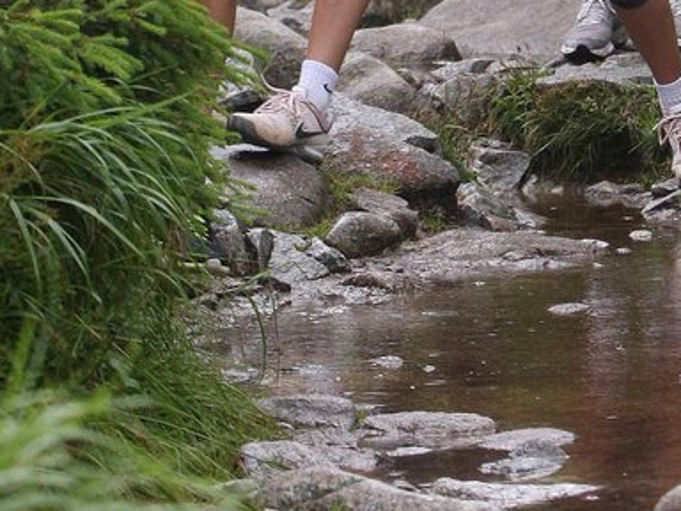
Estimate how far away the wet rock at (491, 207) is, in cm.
1595.3
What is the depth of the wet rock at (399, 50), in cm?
1898.4
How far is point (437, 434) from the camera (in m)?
10.984
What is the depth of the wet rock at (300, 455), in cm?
1020.3
